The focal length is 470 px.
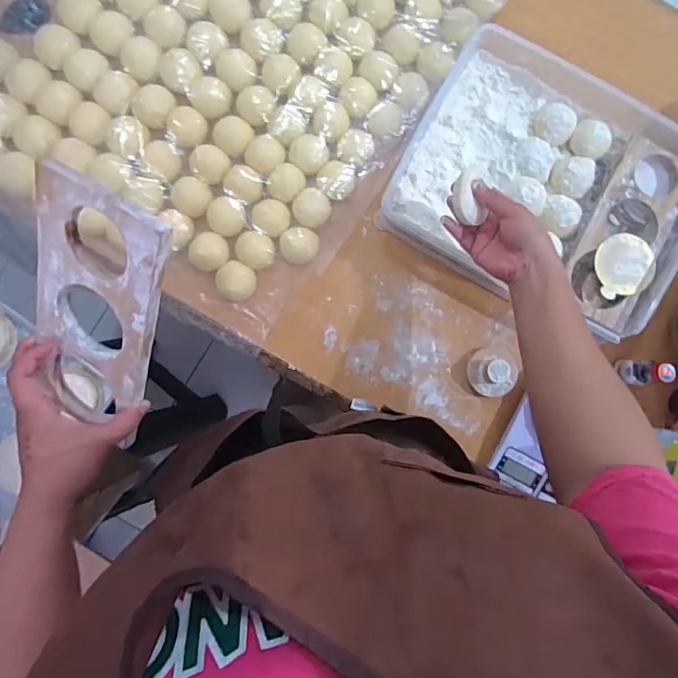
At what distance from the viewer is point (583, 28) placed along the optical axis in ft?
2.098

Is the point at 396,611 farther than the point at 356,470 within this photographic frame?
No

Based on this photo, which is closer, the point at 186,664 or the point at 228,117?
the point at 186,664

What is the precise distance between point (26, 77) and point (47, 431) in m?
0.499

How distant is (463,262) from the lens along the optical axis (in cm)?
59.9

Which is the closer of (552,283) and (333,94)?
(552,283)

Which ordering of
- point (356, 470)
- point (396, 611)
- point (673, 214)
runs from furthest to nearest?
1. point (673, 214)
2. point (356, 470)
3. point (396, 611)

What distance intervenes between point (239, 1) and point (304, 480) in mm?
655

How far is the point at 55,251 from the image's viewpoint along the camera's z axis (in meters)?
0.390

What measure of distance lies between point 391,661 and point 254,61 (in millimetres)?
685

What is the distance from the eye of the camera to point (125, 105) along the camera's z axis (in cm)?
62.3

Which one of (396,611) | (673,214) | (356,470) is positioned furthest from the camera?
(673,214)

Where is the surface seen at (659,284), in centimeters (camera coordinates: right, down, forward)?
(40.6, -6.9, 55.3)

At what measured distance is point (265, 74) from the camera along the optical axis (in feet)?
2.003

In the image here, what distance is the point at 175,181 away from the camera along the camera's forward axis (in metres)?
0.609

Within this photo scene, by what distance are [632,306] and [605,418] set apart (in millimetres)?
268

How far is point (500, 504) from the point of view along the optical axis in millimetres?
257

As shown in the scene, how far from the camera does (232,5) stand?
0.628m

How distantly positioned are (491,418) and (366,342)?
0.194m

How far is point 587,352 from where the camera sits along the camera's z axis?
0.398 metres

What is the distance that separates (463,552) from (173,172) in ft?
1.846

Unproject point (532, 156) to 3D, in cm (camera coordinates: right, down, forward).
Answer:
(25.6, -24.0, 58.2)

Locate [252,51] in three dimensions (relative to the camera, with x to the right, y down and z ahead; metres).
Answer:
(-0.114, -0.392, 0.633)
